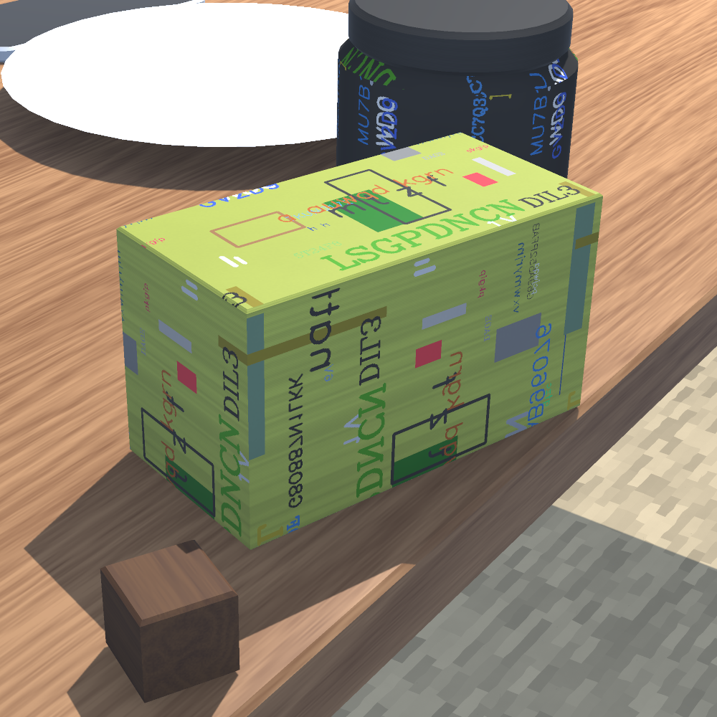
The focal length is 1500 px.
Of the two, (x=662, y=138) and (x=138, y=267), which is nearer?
(x=138, y=267)

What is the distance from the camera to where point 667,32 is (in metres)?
0.837

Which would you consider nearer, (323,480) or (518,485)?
(323,480)

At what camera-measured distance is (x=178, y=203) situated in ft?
2.017

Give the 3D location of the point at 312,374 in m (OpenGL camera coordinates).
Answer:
(-0.012, -0.004, -0.397)

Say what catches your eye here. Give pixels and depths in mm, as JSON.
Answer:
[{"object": "box", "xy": [353, 328], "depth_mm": 399}, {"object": "plate", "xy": [188, 74], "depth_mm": 743}]

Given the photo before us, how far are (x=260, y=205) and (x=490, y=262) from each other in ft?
0.222

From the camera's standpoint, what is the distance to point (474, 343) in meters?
0.434

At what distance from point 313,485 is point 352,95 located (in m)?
0.165

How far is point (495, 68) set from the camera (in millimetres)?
497

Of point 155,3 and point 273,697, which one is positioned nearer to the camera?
point 273,697

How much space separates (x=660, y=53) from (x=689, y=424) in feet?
3.995

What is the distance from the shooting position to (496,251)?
0.424 metres

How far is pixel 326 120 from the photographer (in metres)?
0.690

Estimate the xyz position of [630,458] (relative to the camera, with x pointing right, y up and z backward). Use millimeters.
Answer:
(343, -126, -1889)

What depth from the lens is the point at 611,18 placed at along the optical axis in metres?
0.859

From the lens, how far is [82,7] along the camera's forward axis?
82.5cm

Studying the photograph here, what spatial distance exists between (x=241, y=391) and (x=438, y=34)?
16.6 centimetres
